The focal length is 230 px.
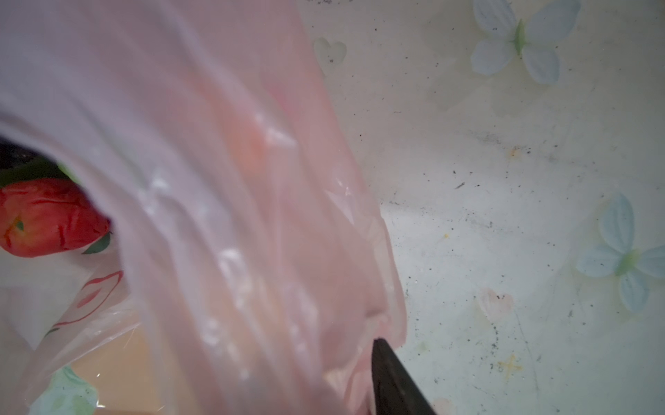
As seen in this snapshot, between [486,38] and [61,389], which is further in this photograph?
[61,389]

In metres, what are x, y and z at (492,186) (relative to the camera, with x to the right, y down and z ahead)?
(0.171, -0.033, 0.239)

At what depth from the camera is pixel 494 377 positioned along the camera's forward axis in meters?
0.25

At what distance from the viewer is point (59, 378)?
0.26m

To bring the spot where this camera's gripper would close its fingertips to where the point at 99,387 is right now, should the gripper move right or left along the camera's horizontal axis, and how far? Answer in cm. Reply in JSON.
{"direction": "left", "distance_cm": 25.1}

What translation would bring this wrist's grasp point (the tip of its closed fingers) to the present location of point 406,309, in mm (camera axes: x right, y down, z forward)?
(87, 39, 154)

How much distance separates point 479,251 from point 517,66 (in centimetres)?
17.6

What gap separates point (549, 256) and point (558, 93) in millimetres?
153

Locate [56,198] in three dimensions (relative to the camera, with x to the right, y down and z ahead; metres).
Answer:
(-0.216, -0.017, 0.187)

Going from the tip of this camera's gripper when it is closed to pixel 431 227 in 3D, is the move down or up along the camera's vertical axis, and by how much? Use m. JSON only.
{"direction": "up", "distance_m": 0.043}

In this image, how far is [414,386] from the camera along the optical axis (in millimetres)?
66

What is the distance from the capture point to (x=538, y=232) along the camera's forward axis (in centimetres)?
24.1

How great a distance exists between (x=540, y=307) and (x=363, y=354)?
0.20m

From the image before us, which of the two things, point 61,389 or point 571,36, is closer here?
point 571,36

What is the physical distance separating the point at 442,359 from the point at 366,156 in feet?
0.72

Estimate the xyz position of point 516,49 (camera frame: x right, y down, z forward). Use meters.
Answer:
(0.188, -0.158, 0.230)

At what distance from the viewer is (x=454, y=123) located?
0.24 metres

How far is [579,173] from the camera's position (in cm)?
23.6

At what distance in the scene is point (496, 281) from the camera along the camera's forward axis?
24.5 centimetres

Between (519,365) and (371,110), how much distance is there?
300 millimetres

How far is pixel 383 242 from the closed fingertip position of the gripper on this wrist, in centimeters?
16.4

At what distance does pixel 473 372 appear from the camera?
252 millimetres

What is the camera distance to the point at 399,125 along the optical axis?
9.33 inches

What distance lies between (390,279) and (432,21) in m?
0.25
